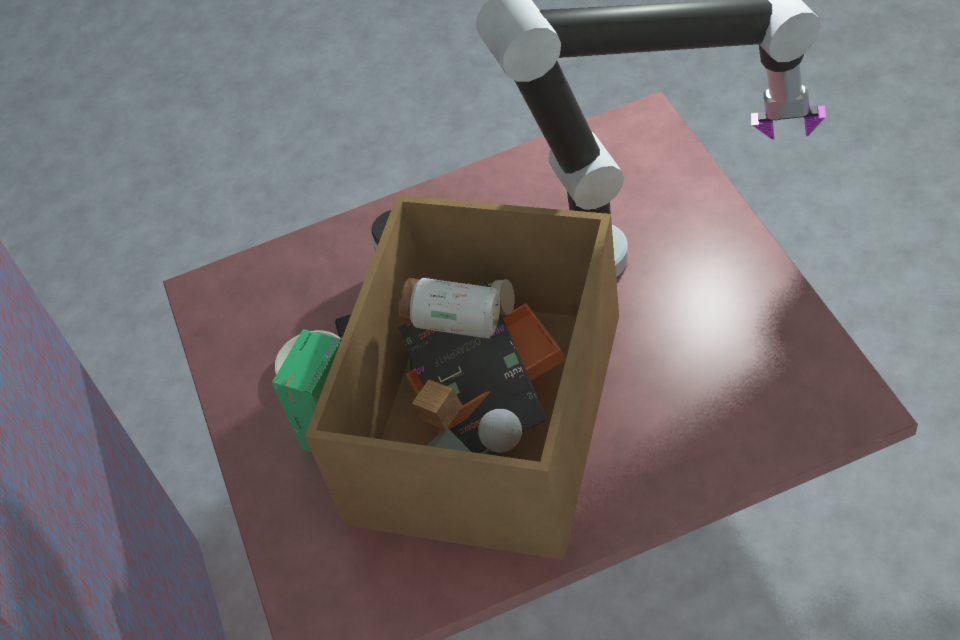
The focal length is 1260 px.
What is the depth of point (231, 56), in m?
3.537
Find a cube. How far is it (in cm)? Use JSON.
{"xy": [437, 404], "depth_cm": 159.4}
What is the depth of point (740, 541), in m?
2.408
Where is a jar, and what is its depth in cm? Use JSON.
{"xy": [450, 307], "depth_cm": 162.3}
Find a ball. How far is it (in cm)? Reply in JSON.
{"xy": [500, 430], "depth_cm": 160.8}
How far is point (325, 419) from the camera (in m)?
1.540
